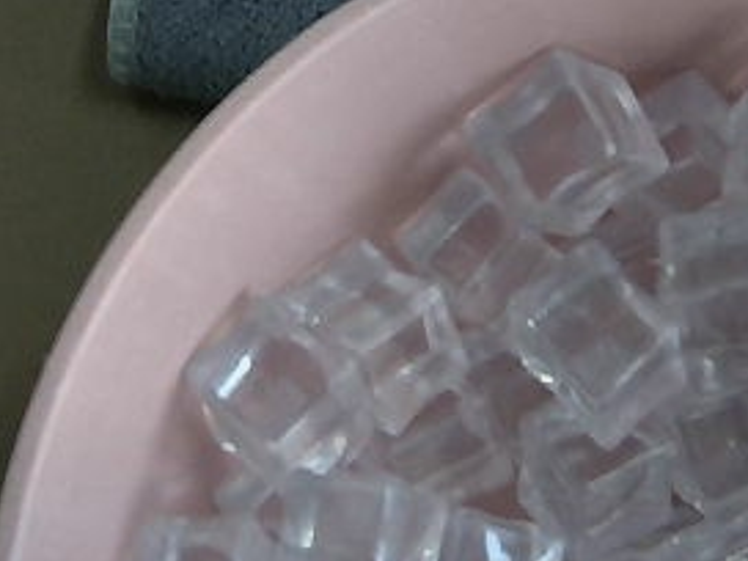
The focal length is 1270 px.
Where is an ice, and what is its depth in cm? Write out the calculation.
Pixel: (562, 144)
Opposite edges: (501, 194), (631, 90)
Span in the image = sqrt((631 - 501)^2 + (194 - 90)^2) = 166 px
Real span: about 2.8 cm
Depth = focal length * real span / span in the image = 1270 * 2.8 / 166 = 21.4 cm
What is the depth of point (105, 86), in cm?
26.2
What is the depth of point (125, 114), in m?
0.262
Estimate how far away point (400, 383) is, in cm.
21.1
